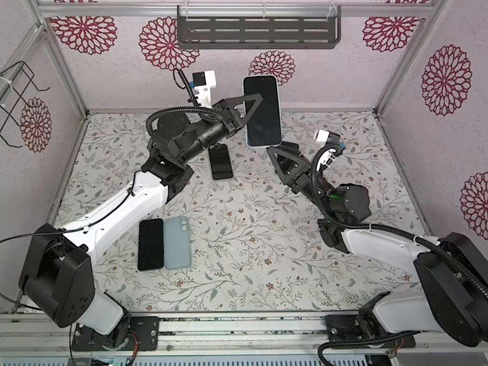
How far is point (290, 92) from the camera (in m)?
1.232
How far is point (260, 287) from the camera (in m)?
0.828
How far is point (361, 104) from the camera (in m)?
1.271
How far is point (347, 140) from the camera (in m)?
1.154
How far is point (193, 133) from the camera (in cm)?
56.6
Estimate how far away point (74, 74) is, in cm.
114.1
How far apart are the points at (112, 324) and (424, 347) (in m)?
0.721
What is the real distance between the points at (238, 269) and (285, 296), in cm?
13.9
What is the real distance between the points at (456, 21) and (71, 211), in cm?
125.5
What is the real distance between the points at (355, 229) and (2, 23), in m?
0.970
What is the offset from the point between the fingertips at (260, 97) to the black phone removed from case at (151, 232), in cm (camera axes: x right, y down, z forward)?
-28.1, 35.6, 26.0
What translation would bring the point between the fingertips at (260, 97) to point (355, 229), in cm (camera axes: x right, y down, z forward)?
18.1, 26.2, -3.9
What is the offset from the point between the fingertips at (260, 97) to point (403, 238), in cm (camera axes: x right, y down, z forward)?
22.9, 25.6, -11.4
